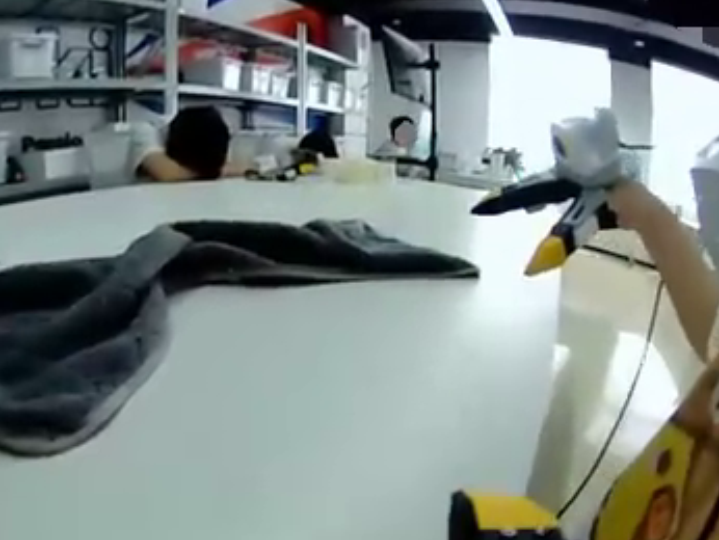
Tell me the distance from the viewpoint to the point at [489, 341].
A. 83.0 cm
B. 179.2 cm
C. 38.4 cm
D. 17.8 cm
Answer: C
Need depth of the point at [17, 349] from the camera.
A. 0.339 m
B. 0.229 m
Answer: B
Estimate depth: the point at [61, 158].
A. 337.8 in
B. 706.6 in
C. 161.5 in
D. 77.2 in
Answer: D
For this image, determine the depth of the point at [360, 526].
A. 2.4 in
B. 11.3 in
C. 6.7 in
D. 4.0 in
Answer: C
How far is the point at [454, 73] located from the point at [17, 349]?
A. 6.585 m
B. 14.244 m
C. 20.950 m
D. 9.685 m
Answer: A
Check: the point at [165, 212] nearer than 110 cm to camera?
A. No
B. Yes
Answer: B
